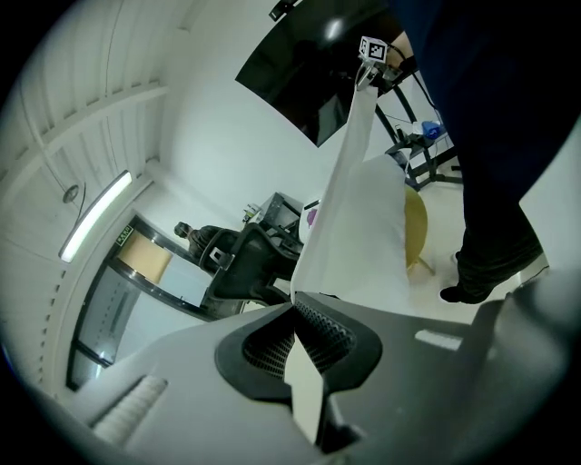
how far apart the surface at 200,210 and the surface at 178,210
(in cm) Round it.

It comes to 41 centimeters.

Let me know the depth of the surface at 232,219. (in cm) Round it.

It's about 231 centimeters away.

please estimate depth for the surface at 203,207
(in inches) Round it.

Around 80 inches.

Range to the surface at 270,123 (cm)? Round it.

The surface at 270,123 sits about 112 centimeters away.

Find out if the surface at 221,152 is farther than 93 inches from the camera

no

